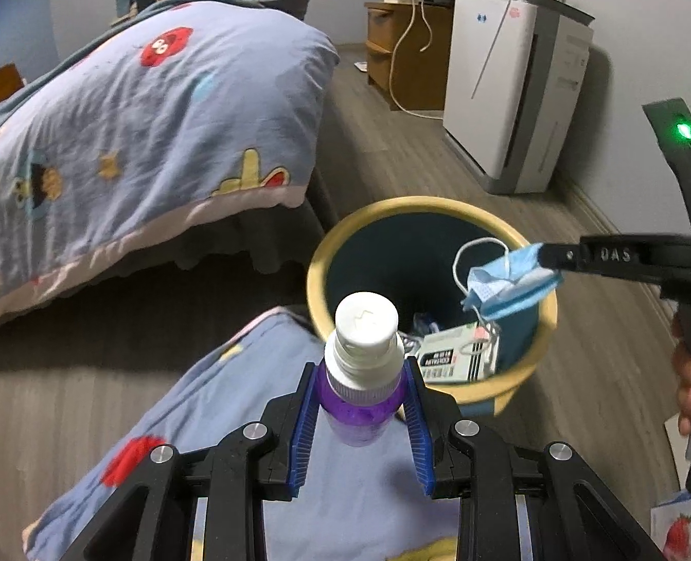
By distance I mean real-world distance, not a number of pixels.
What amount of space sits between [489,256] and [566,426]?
357mm

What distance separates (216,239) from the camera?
1.543 feet

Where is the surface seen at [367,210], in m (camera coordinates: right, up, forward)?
(0.026, 0.085, 0.373)

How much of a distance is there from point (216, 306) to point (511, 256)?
1.864 feet

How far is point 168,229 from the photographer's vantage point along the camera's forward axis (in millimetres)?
326

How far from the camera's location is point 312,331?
1.044 ft

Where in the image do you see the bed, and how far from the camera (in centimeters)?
[131, 122], 29.0 centimeters

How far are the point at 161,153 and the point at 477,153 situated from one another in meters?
0.836

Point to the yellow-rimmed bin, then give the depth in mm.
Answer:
(523, 360), 241 mm

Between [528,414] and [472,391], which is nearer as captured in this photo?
[472,391]

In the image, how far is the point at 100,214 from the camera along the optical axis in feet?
1.124

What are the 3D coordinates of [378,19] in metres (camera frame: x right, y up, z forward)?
(0.126, 1.152, 1.034)

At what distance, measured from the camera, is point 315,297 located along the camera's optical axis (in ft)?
0.971

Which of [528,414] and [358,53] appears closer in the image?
[528,414]

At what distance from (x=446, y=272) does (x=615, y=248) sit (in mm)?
329

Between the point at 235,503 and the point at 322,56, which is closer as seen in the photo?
the point at 235,503

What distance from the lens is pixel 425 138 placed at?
1039 mm

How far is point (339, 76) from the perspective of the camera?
162.2cm

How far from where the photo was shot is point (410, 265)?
1.429ft
